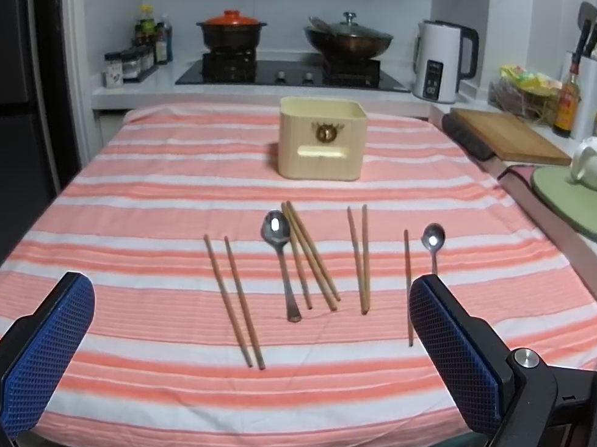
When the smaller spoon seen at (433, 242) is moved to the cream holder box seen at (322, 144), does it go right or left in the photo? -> left
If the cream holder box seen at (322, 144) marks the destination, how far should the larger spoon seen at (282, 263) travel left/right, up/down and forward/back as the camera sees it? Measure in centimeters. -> right 8.9, up 17.0, forward 19.1
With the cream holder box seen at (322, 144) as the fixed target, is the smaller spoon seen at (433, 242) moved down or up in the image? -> up
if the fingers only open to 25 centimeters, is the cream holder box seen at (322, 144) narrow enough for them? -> Yes
